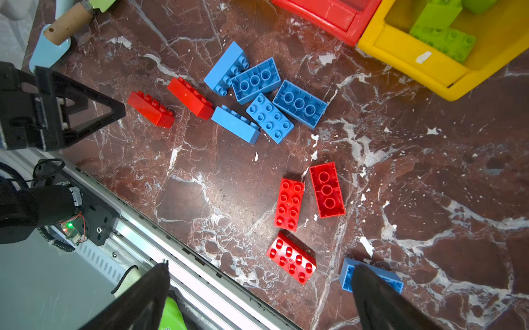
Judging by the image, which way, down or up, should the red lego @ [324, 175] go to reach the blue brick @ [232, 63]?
Up

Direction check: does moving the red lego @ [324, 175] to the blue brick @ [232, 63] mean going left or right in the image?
Left

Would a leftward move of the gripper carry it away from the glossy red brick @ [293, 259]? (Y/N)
Y

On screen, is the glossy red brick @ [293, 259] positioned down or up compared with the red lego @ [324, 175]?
Down

